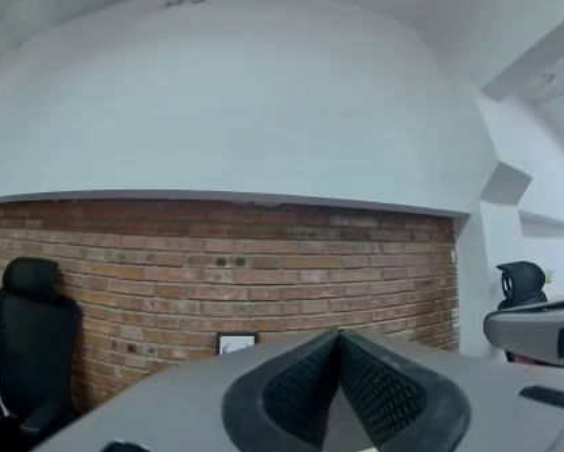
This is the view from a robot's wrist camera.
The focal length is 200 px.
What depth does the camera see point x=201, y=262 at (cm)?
75.5 cm
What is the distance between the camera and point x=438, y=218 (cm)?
82.9 cm
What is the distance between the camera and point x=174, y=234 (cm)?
77.3 cm
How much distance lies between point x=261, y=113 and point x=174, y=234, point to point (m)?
0.562 m
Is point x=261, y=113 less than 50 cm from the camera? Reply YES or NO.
NO
